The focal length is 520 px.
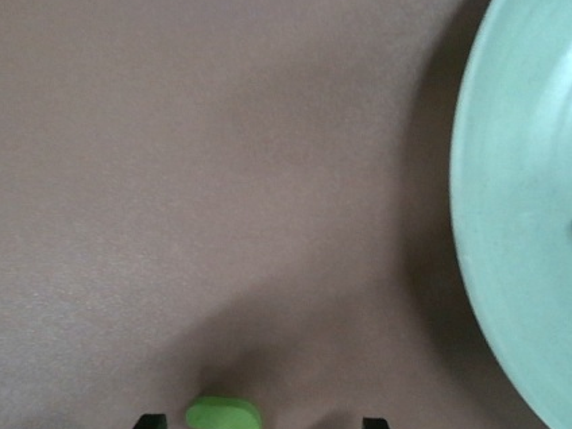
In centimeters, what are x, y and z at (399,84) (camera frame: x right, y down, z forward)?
(3.5, -4.0, 16.5)

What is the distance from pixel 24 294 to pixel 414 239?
128 mm

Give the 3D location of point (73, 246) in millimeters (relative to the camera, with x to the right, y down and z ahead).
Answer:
(-68, 10, 169)

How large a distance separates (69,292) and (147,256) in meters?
0.028

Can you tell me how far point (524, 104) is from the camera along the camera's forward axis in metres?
0.155

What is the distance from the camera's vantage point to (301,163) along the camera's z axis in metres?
0.167

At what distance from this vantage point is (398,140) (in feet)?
0.544

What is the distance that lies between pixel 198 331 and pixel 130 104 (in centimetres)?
7.5

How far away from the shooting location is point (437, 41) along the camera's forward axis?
165 millimetres

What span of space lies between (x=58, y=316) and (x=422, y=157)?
0.421 feet

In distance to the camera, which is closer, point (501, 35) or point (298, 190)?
point (501, 35)

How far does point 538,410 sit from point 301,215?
8.9 centimetres

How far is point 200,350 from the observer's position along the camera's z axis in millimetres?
169

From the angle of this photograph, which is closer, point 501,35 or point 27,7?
point 501,35

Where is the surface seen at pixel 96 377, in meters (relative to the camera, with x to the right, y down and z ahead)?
(-0.063, 0.054, 0.170)

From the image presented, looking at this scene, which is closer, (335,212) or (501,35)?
(501,35)

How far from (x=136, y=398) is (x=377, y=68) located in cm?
13.2

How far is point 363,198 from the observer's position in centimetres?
16.7

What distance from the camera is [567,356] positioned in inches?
6.12

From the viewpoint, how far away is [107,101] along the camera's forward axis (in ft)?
0.549

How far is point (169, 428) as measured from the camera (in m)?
0.171
